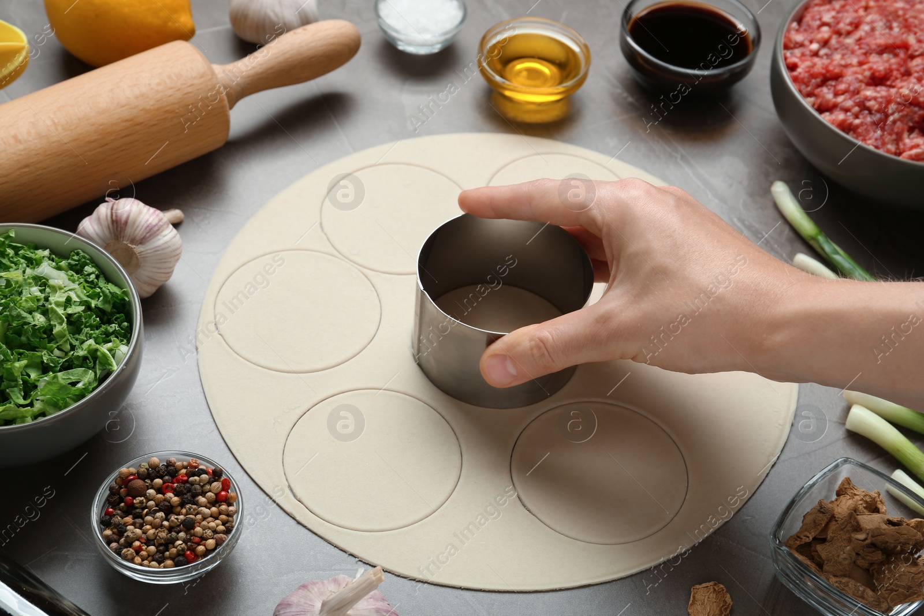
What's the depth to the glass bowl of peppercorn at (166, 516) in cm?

The distance from the camera to the glass bowl of peppercorn at (166, 516) is 48.8 centimeters.

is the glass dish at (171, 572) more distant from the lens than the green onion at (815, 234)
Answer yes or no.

no

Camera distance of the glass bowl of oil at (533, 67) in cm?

The z-distance from the camera to the glass bowl of oil at (533, 67) is 67.3 centimeters.

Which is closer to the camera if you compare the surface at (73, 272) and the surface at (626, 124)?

Comparing how far the surface at (73, 272) and the surface at (626, 124) are from the camera, the nearer is the surface at (73, 272).

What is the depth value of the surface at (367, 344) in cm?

From where the picture was taken, the surface at (367, 344) is about 56.5 centimeters away.

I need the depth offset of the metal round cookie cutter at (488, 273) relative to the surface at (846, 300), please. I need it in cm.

The front-to-back separation from the surface at (846, 300) back to the metal round cookie cutter at (488, 273) is 9.2 centimeters.

